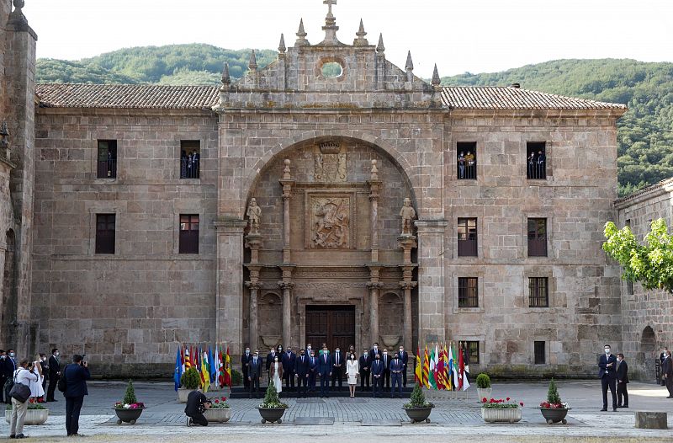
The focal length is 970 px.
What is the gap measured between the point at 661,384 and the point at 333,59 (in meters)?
16.3

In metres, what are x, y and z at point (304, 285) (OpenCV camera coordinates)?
(-1.18, 2.37, 36.34)

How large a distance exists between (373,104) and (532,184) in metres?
6.72

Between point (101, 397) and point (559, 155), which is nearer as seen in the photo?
point (101, 397)

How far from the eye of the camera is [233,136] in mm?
35875

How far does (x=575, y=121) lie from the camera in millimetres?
36844

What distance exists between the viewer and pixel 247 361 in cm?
3027

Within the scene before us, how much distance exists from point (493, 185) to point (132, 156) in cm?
1357

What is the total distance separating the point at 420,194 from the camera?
35844mm

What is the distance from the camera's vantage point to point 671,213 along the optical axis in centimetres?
3203

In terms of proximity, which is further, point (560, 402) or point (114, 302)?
point (114, 302)

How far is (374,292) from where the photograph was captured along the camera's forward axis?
35.8 meters

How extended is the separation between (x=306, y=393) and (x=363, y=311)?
6.67m

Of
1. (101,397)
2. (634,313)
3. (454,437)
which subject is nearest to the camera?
(454,437)

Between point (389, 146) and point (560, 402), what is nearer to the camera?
point (560, 402)

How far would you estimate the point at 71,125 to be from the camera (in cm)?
3634

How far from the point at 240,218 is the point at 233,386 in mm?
6048

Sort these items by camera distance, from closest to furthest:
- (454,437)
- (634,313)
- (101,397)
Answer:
1. (454,437)
2. (101,397)
3. (634,313)

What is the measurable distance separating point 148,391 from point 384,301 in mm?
9460

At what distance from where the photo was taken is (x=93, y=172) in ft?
119

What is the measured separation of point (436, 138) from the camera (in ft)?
118

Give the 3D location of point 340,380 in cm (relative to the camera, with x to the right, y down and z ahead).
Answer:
(12, 513, 3148)

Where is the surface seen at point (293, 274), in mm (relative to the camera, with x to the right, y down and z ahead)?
(-1612, 1956, 36219)
